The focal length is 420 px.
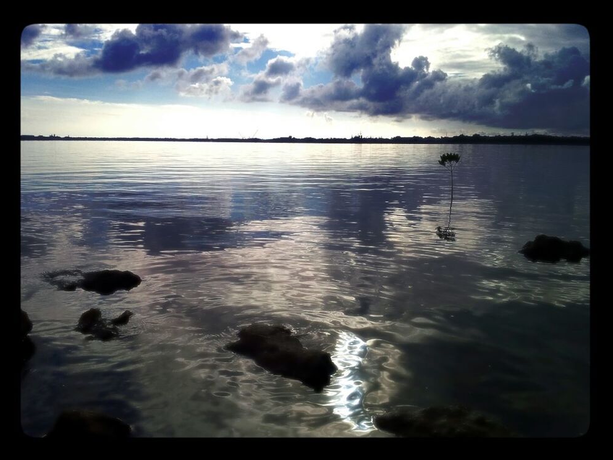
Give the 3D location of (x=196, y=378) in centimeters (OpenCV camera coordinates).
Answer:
(-211, 283, 808)

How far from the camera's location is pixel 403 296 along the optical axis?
12.5 metres

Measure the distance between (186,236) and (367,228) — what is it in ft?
31.0

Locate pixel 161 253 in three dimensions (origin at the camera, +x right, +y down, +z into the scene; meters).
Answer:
(-6.00, 0.98, 17.50)

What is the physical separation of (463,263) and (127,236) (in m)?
15.3

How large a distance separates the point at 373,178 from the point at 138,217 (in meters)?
33.7

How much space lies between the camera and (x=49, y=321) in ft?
34.5

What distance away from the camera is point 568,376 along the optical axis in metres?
8.23

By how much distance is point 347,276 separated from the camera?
14.5m

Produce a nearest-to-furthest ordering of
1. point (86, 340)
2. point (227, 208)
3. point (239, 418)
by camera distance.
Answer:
point (239, 418) → point (86, 340) → point (227, 208)

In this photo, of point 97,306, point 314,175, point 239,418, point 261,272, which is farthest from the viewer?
point 314,175

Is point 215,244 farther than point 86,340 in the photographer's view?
Yes

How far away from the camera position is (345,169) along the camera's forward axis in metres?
71.5

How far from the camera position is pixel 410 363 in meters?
8.75

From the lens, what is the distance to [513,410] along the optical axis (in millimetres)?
7252

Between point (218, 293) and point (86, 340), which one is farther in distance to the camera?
point (218, 293)

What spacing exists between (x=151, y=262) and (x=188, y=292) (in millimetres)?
4147

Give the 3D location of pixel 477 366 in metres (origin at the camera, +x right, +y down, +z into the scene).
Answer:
(3.48, 2.77, 8.59)

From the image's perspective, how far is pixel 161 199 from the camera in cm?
3303

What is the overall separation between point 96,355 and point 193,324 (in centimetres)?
233

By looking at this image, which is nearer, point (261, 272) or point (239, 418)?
point (239, 418)

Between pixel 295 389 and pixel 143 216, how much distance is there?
809 inches

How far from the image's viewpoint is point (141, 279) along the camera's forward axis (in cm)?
1386
